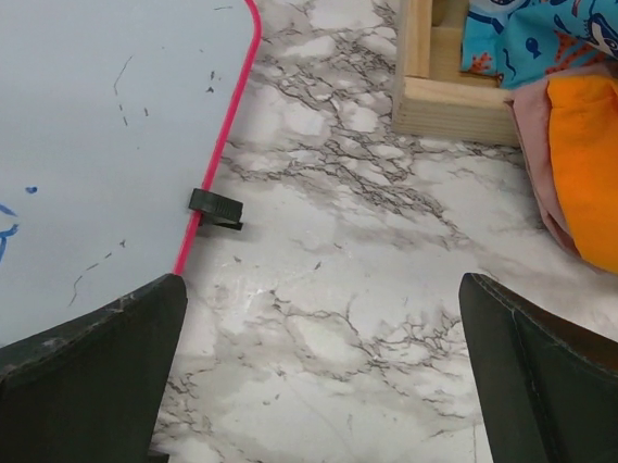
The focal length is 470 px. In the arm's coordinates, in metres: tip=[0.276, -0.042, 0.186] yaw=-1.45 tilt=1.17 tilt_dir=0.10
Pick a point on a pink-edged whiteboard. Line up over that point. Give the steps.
Pink-edged whiteboard: at (66, 62)
Spot straight below the gripper: (317, 330)
Offset right in the image ≈ -0.129 m
Offset up in the image ≈ 0.121 m
Image right, in the arm's axes = (cos(yaw), sin(yaw)) = (cos(-1.45), sin(-1.45)) = (0.121, -0.993)
Image up, in the arm's axes = (-sin(yaw), cos(yaw)) = (0.993, 0.121)
Move = offset right × image right + offset up × image up = -0.129 × (0.121, -0.993) + 0.121 × (0.993, 0.121) = (0.105, 0.143) m
Goal = tip + move = (0.276, -0.042) + (0.105, 0.143) = (0.381, 0.101) m
Length of the move = √(0.105² + 0.143²) = 0.177 m
Lined up before the move (within 0.02 m)? 0.177 ≥ 0.02, so no
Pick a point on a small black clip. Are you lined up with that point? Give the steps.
Small black clip: at (219, 209)
Spot straight below the gripper: (317, 330)
Offset right in the image ≈ -0.060 m
Offset up in the image ≈ 0.068 m
Image right, in the arm's axes = (cos(yaw), sin(yaw)) = (cos(-1.45), sin(-1.45)) = (0.121, -0.993)
Image up, in the arm's axes = (-sin(yaw), cos(yaw)) = (0.993, 0.121)
Move = offset right × image right + offset up × image up = -0.060 × (0.121, -0.993) + 0.068 × (0.993, 0.121) = (0.060, 0.068) m
Goal = tip + move = (0.276, -0.042) + (0.060, 0.068) = (0.336, 0.026) m
Length of the move = √(0.060² + 0.068²) = 0.091 m
Lined up (within 0.02 m)? 0.091 ≥ 0.02, so no
